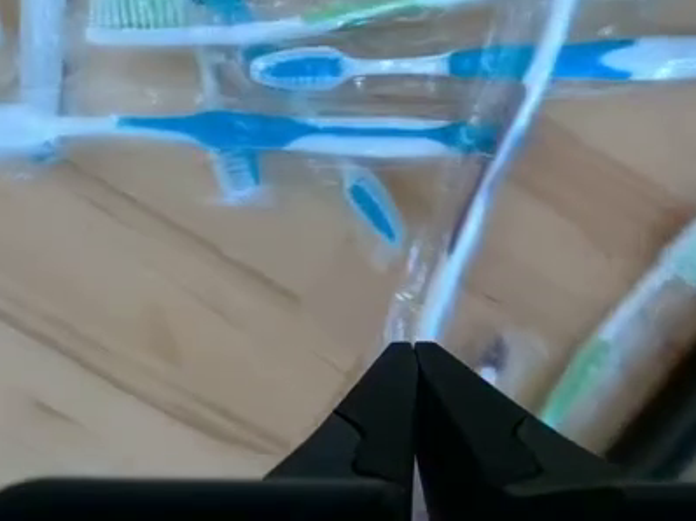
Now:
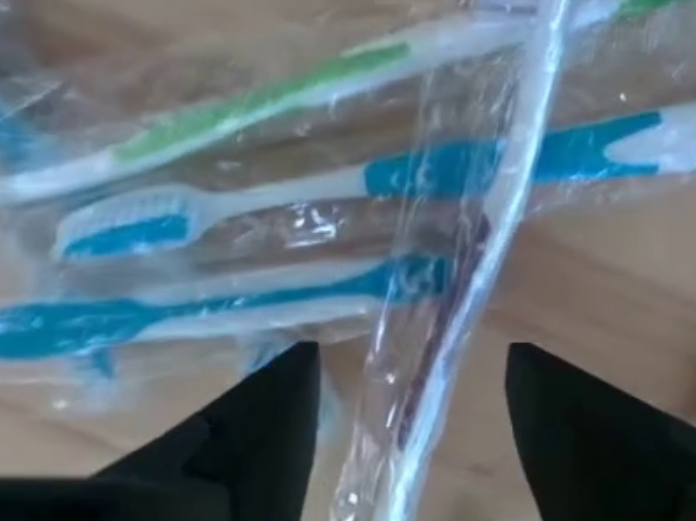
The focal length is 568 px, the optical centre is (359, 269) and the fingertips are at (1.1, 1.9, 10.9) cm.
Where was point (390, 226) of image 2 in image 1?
[459, 98]
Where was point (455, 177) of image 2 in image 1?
[506, 67]
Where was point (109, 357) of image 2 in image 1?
[258, 161]
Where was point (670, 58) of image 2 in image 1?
[642, 8]
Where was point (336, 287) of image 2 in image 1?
[420, 133]
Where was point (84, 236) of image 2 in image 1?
[272, 69]
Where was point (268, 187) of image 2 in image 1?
[385, 60]
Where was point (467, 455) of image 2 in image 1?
[485, 288]
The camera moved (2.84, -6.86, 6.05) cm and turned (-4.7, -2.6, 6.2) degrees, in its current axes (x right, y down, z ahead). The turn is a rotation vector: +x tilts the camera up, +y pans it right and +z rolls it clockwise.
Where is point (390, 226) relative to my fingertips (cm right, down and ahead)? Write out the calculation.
In image 1: (459, 98)
Lens distortion: small
Corrected for the turn = (459, 98) rotated by (4.7, 2.6, -6.2) degrees = (467, 32)
Parallax in y = 32 - 226 = -194 px
Pixels from centre = 32 - 269 = -237 px
Depth = (focal length × move down - pixels from centre × move ahead) / parallax = (568 × (-6.86) - (-237) × 6.05) / (-194) = (-3896.48 - (-1433.85)) / (-194) = -2462.63 / (-194) = 12.7 cm
Right of the camera = (x - centre x) × depth / focal length = (390 - 359) × 12.7 / 568 = 0.7 cm
Down from the camera = (y - centre y) × depth / focal length = (226 - 269) × 12.7 / 568 = -1.0 cm
Offset = (right, down, depth) - fingertips = (0.7, -1.0, 12.7) - (1.1, 1.9, 10.9) = (-0.4, -2.9, 1.8) cm
Between the fingers? no
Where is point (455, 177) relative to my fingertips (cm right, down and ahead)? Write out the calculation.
In image 1: (506, 67)
Lens distortion: small
Corrected for the turn = (506, 67) rotated by (4.7, 2.6, -6.2) degrees = (513, -7)
Parallax in y = -7 - 177 = -184 px
Pixels from centre = -7 - 269 = -276 px
Depth = (focal length × move down - pixels from centre × move ahead) / parallax = (568 × (-6.86) - (-276) × 6.05) / (-184) = (-3896.48 - (-1669.8)) / (-184) = -2226.68 / (-184) = 12.1 cm
Right of the camera = (x - centre x) × depth / focal length = (455 - 359) × 12.1 / 568 = 2.0 cm
Down from the camera = (y - centre y) × depth / focal length = (177 - 269) × 12.1 / 568 = -2.0 cm
Offset = (right, down, depth) - fingertips = (2.0, -2.0, 12.1) - (1.1, 1.9, 10.9) = (0.9, -3.9, 1.2) cm
Between the fingers? no
